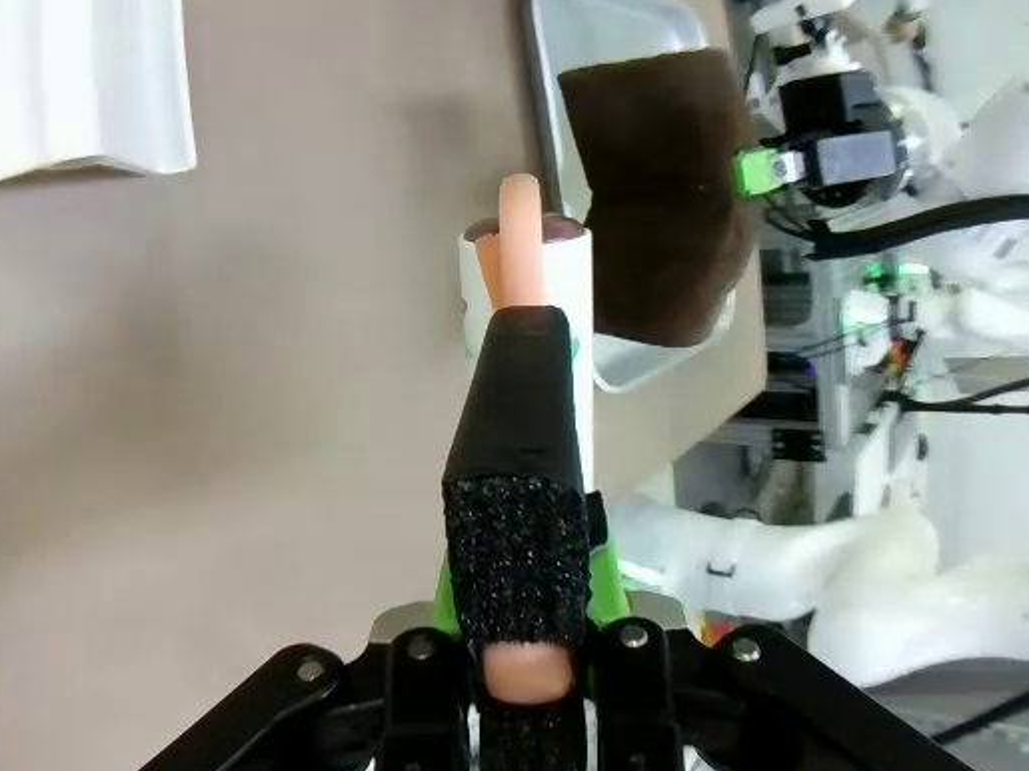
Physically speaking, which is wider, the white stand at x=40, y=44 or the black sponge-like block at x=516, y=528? The white stand.
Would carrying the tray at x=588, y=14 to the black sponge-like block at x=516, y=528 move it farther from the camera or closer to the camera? Closer.
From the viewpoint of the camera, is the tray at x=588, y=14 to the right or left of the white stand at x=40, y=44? Right.
